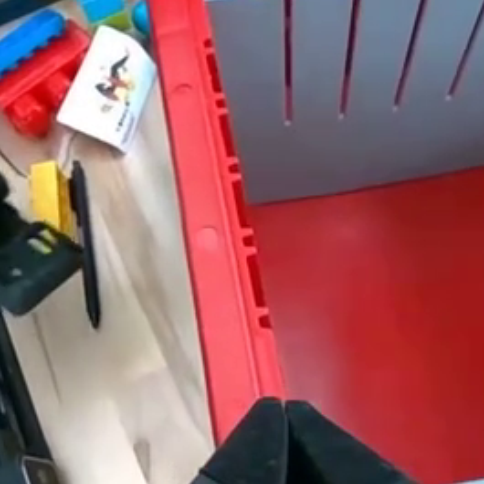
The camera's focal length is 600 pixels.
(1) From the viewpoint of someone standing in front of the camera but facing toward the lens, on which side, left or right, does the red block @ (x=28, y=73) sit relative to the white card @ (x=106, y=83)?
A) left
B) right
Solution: B)
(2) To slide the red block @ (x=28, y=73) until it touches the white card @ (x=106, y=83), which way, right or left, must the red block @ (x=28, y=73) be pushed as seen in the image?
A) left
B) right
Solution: B)
